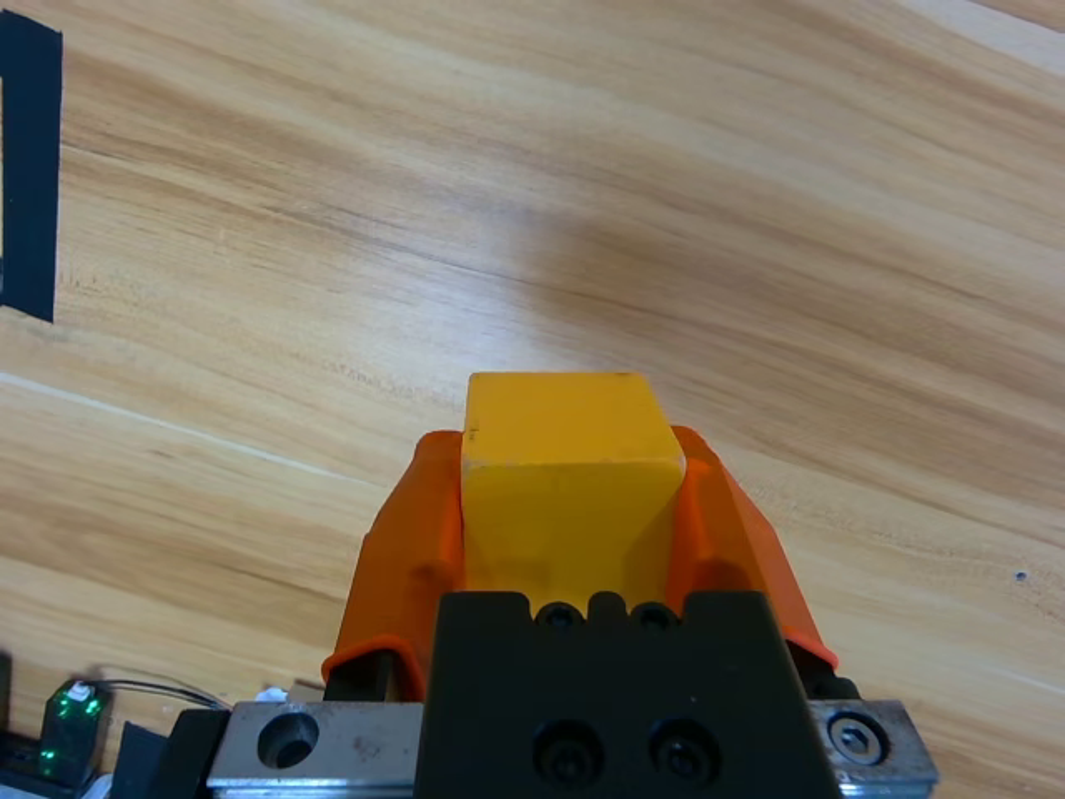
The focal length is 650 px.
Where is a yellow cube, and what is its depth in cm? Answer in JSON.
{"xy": [571, 456], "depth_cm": 11.8}
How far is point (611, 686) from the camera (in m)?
0.071
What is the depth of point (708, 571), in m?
0.103
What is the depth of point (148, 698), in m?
0.319
